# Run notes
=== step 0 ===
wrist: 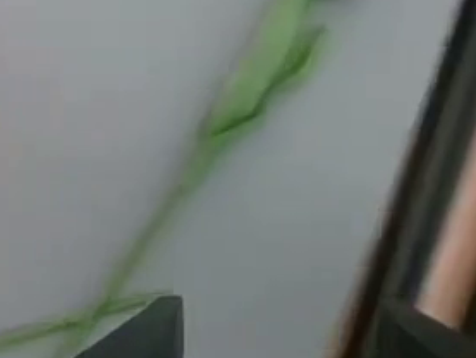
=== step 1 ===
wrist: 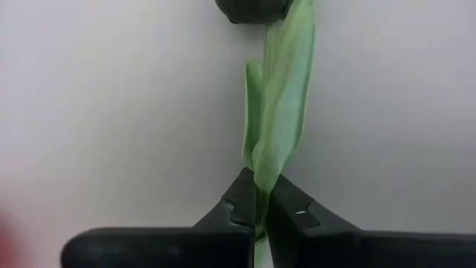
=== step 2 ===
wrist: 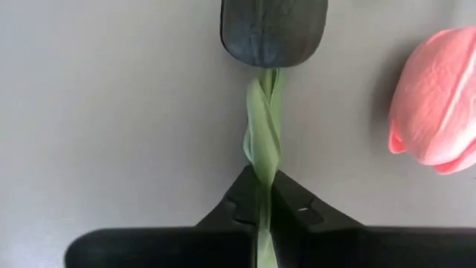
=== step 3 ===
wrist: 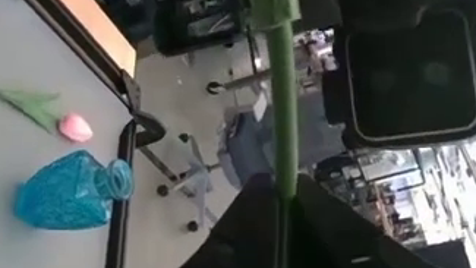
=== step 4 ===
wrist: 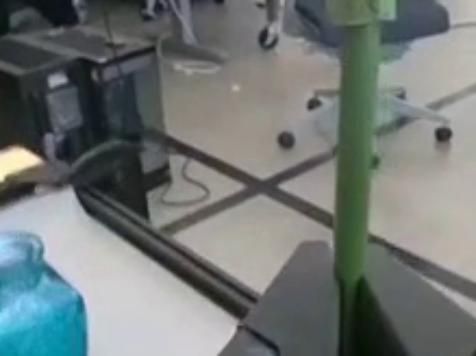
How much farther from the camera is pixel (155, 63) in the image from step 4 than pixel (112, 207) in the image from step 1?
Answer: 92.1 inches
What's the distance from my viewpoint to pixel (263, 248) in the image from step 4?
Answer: 84.3 inches
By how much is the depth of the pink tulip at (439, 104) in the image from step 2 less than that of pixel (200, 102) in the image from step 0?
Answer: 6.3 inches
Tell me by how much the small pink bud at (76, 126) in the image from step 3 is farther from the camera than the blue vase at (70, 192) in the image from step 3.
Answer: 5.7 inches
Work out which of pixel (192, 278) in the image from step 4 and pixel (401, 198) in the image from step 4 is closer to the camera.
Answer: pixel (192, 278) in the image from step 4
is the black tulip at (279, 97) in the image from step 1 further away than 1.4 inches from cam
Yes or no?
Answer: yes
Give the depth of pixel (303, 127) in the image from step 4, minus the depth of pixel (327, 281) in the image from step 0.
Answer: 105.6 inches
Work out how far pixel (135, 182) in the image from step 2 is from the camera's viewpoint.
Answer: 4.5 inches
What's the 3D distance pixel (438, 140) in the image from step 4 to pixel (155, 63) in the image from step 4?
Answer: 45.4 inches
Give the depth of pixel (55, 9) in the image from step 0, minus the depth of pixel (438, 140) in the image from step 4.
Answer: -99.5 inches
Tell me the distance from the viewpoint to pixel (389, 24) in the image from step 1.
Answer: 3.2 inches
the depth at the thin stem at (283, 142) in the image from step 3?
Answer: 3.8 inches
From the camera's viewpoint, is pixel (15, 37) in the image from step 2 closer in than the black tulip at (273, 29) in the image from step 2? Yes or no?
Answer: no
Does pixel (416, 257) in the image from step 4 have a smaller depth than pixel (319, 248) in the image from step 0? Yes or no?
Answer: no
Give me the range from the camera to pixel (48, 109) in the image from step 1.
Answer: 3.7 inches
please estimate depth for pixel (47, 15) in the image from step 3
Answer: 26.1 inches
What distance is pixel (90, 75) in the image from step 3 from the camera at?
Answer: 28.9 inches
